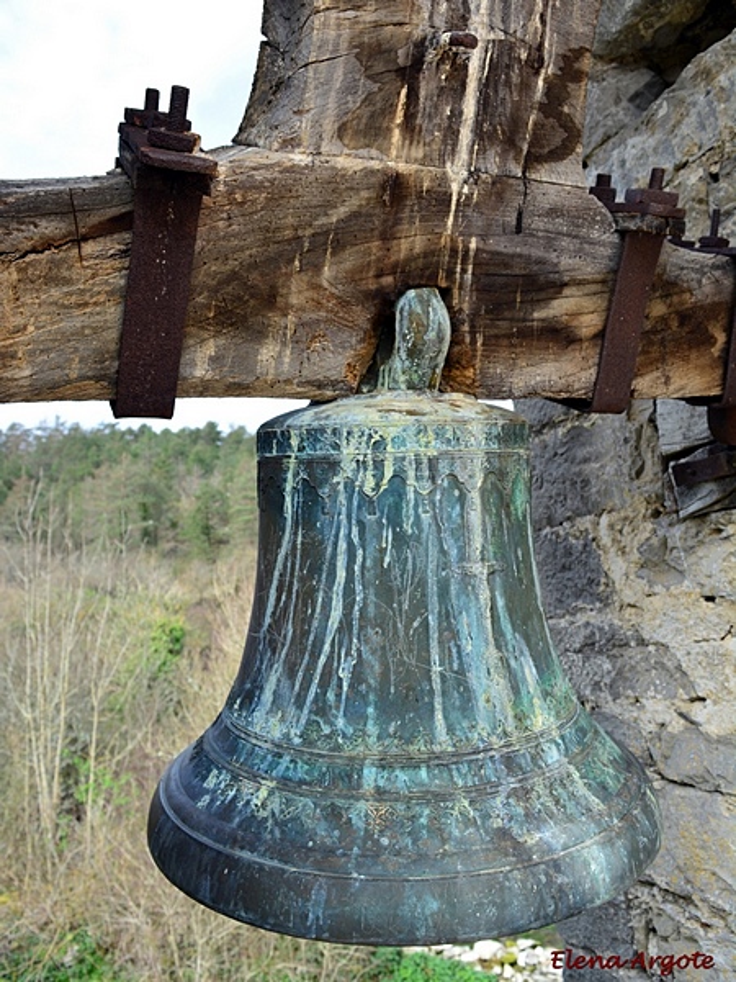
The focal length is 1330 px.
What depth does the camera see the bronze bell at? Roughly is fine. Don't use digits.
one hundred eighteen centimetres
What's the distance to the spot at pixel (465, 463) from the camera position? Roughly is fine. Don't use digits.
one hundred twenty-one centimetres
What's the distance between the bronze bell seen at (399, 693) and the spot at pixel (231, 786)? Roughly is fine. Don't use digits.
seventeen centimetres
